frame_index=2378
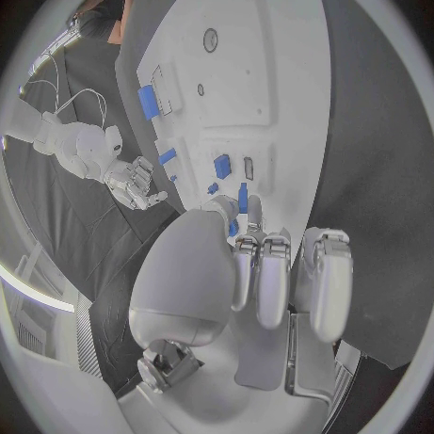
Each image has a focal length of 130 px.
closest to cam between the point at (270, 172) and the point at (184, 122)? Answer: the point at (270, 172)
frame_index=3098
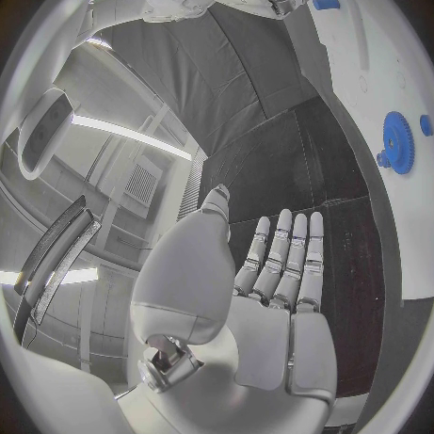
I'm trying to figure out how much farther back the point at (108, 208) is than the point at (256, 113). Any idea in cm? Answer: roughly 35.8 centimetres
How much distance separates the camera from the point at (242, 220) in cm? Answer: roughly 83.5 centimetres
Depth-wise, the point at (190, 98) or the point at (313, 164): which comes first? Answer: the point at (313, 164)
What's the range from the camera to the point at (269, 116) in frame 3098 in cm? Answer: roughly 91.8 centimetres
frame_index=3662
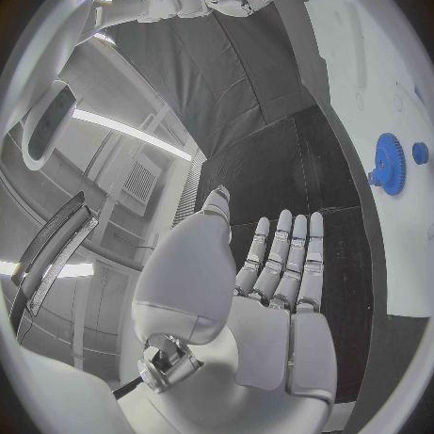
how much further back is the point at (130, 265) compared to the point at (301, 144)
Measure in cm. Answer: roughly 67.6 centimetres
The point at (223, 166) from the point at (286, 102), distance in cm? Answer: roughly 71.9 centimetres
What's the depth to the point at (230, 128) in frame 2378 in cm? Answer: roughly 14.3 centimetres
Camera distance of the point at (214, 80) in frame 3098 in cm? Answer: roughly 81.9 centimetres
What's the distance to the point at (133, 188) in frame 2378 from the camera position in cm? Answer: roughly 23.2 centimetres
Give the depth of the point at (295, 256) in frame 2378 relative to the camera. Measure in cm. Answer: roughly 16.5 centimetres
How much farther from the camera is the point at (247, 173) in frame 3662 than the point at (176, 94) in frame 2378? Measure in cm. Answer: 76.7 centimetres
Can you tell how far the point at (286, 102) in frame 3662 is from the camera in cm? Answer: roughly 77.3 centimetres
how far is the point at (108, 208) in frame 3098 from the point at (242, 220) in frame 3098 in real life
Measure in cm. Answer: roughly 163.2 centimetres
